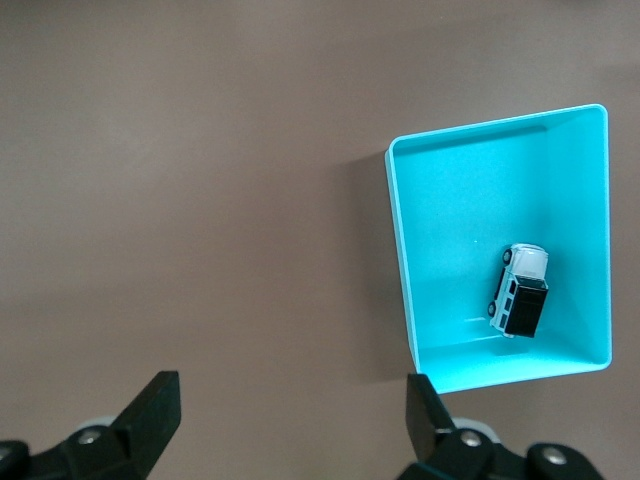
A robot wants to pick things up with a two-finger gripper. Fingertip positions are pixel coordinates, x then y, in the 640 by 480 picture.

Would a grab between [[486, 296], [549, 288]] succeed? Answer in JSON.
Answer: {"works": true}

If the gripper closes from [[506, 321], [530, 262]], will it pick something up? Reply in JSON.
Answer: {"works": false, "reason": "too_narrow"}

